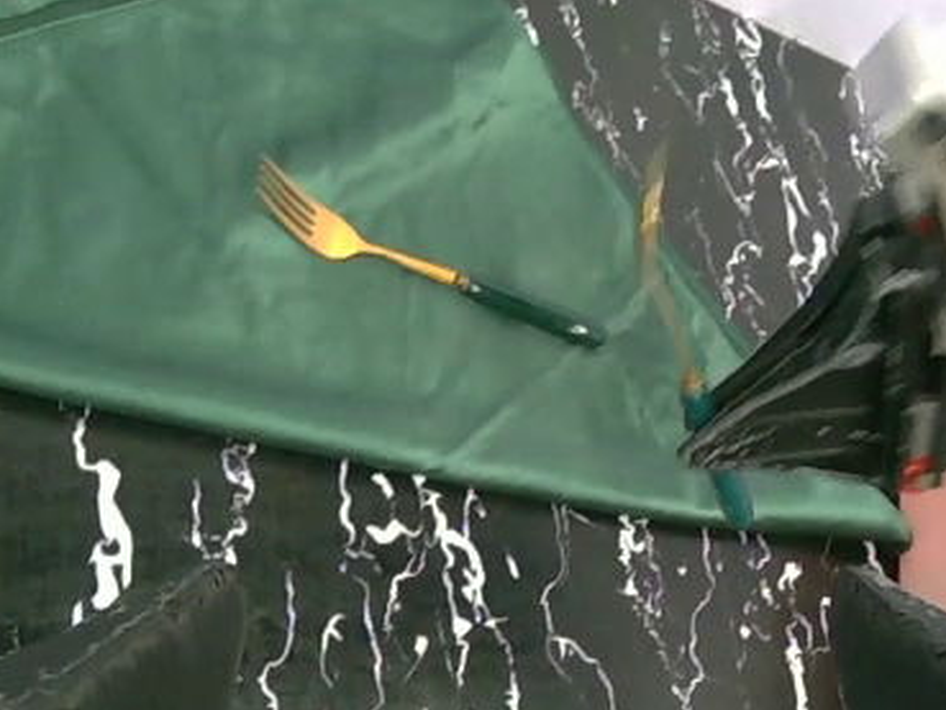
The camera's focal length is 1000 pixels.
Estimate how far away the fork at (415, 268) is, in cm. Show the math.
Actual size ~ 14.8 cm
Edges: (258, 188), (541, 332)
Size in the image = sqrt((541 - 258)**2 + (332 - 188)**2) = 318 px
Distance = focal length * actual size / size in the image = 1000 * 14.8 / 318 = 46.5 cm
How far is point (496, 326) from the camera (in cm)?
48.2
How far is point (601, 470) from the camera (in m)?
0.485
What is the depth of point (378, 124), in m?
0.478
